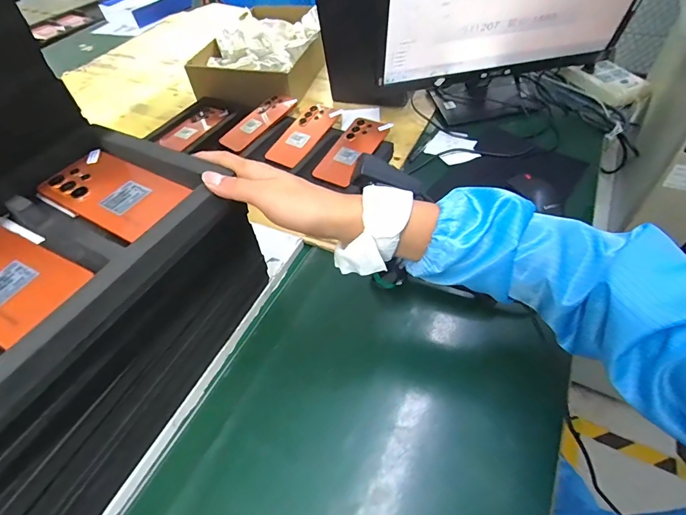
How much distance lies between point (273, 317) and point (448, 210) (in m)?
0.291

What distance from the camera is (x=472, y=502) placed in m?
0.388

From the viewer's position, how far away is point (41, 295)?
0.306 meters

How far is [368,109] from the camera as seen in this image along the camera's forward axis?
836 mm

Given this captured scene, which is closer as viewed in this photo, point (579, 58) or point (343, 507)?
point (343, 507)

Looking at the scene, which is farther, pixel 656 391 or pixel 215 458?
pixel 215 458

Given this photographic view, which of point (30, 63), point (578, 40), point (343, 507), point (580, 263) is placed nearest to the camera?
point (580, 263)

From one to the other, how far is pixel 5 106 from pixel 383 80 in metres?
0.595

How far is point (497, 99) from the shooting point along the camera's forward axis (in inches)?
33.21

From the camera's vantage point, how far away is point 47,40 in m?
1.370

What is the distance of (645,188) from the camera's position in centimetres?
66.5

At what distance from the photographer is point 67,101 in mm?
554

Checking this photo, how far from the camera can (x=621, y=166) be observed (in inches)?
33.56

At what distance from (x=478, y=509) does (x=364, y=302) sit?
0.274 m

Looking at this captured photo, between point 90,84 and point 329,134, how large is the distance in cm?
78.2

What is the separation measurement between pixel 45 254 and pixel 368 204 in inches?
11.31

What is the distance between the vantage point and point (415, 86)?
0.803m

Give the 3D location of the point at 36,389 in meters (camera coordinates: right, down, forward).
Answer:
(-0.219, 0.094, 0.273)

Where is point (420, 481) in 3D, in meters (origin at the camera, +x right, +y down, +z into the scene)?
(0.081, 0.235, 0.401)

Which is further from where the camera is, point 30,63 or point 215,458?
point 30,63

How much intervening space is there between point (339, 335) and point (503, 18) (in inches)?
25.22

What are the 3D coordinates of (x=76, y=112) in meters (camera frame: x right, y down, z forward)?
(-0.396, -0.216, 0.567)

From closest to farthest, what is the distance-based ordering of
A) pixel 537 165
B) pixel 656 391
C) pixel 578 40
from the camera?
pixel 656 391
pixel 537 165
pixel 578 40
